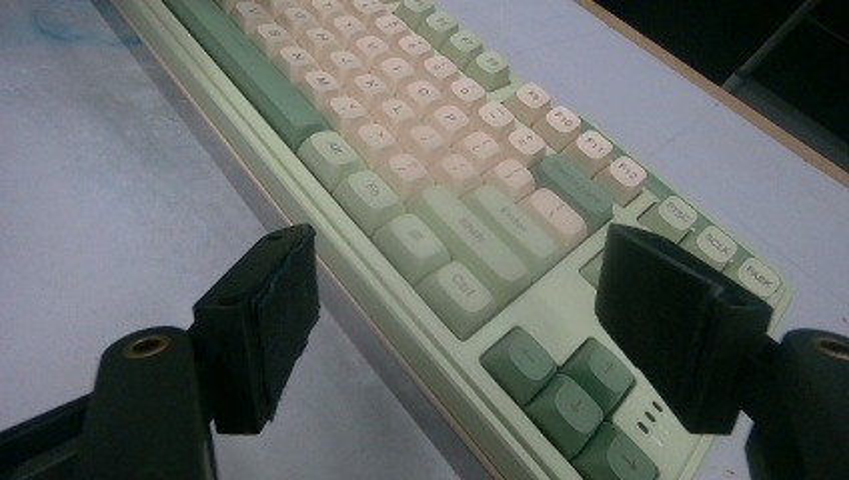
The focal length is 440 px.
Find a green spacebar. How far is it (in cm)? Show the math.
Pixel: (285, 107)
Opposite edges: (231, 77), (260, 52)
Size in pixels = sqrt((260 - 231)^2 + (77 - 52)^2) = 38 px
Physical size ≈ 1.6 cm
Depth = focal length * physical size / size in pixels = 440 * 1.6 / 38 = 18.5 cm
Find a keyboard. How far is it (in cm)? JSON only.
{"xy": [461, 187], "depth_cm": 16.8}
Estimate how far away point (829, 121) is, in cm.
124.9
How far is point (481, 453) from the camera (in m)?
0.130
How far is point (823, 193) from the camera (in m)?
0.321
